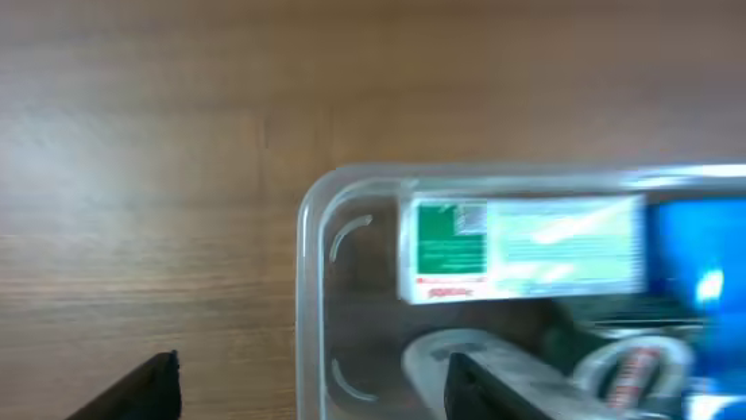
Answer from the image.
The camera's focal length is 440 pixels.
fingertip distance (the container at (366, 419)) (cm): 14.8
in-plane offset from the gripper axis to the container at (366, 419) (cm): 2.7 right / 11.8 down
